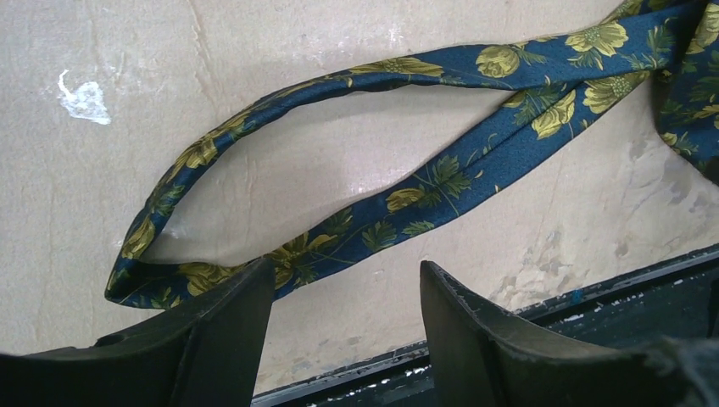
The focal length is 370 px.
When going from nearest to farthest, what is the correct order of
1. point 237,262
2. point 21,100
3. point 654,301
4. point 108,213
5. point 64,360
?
point 64,360 < point 21,100 < point 108,213 < point 237,262 < point 654,301

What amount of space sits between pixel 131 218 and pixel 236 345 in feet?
0.357

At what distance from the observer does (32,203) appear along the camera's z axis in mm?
159

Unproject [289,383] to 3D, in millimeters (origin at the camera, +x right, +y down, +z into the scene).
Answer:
(-47, 113, 230)

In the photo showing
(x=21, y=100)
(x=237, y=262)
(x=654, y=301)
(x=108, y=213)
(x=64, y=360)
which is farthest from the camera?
(x=654, y=301)

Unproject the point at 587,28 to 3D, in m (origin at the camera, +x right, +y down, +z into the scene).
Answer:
(0.133, -0.105, 0.215)

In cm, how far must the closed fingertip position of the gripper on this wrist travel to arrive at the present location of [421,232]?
7.3

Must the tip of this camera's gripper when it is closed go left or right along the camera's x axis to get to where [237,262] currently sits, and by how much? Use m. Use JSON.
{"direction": "left", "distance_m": 0.060}

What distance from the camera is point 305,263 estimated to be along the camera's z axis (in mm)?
199

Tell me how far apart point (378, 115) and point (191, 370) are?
0.150 meters

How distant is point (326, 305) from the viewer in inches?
8.66

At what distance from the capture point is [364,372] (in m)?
0.244

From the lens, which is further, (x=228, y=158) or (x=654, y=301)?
(x=654, y=301)

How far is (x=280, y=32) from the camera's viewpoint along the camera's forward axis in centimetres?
16.7

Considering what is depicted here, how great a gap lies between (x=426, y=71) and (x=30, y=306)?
219mm

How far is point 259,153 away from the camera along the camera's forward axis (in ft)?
0.594

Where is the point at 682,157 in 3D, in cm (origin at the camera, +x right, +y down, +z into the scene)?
(24.2, -3.6, 27.5)

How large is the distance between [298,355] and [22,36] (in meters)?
0.202

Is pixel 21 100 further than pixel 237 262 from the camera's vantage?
No

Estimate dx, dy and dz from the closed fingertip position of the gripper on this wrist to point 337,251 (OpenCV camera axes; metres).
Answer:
(-0.007, 0.001, 0.053)

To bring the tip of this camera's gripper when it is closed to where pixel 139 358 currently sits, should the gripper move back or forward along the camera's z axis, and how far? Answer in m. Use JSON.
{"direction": "back", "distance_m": 0.091}

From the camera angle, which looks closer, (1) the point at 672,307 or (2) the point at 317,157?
(2) the point at 317,157

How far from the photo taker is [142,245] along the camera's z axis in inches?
6.45

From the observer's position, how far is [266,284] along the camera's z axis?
134 millimetres

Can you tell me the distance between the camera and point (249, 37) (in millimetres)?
164

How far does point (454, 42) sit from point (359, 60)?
53 millimetres

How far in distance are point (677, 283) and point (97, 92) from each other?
1.437 ft
